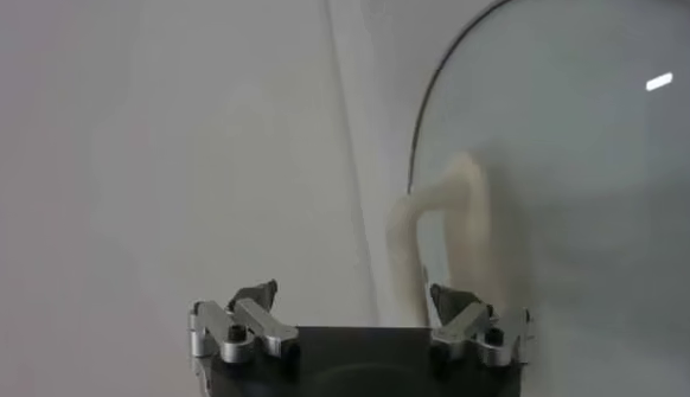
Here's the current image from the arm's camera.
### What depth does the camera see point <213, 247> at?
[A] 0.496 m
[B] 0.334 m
A

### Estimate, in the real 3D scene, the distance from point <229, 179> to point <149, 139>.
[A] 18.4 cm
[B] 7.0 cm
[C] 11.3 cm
C

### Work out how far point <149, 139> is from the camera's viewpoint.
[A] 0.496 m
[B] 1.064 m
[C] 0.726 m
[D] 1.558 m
A

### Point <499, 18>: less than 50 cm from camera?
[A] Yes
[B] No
A

